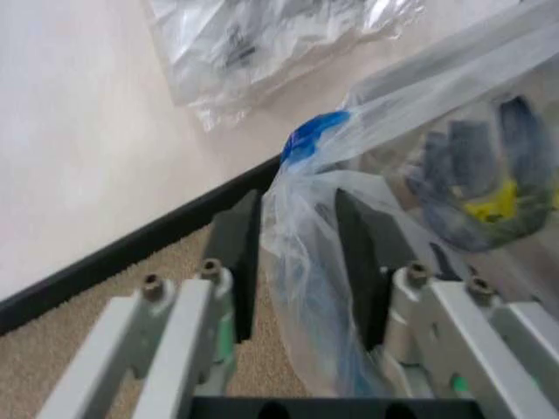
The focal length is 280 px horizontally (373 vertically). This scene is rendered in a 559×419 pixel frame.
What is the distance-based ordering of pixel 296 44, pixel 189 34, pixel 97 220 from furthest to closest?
1. pixel 97 220
2. pixel 296 44
3. pixel 189 34

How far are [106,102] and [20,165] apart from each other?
11.6 centimetres

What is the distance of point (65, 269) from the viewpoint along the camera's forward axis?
1.434 feet

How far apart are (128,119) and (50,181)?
4.61 inches

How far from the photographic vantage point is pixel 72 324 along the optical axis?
0.444 metres

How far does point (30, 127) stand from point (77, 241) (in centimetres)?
14.9

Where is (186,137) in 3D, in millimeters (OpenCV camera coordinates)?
(-130, -77, 406)

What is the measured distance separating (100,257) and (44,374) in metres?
0.143

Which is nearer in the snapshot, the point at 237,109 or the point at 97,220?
the point at 237,109

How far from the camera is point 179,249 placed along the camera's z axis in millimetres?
486

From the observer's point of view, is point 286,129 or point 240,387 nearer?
point 240,387

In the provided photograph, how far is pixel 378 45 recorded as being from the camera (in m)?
0.463

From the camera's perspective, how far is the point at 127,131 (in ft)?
1.203

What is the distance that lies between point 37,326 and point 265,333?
1.210ft

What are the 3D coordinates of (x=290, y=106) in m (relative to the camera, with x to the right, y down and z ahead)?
(0.021, -0.123, 0.455)

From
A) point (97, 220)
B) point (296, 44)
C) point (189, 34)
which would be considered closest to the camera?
point (189, 34)

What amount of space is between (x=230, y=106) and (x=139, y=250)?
27.3cm

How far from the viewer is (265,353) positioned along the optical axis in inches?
15.33

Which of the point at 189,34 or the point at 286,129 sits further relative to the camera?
the point at 286,129

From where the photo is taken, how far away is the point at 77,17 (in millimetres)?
286

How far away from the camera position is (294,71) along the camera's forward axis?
341 mm

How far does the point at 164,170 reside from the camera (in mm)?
420

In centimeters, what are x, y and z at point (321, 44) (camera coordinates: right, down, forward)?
(5.4, -14.8, 34.0)
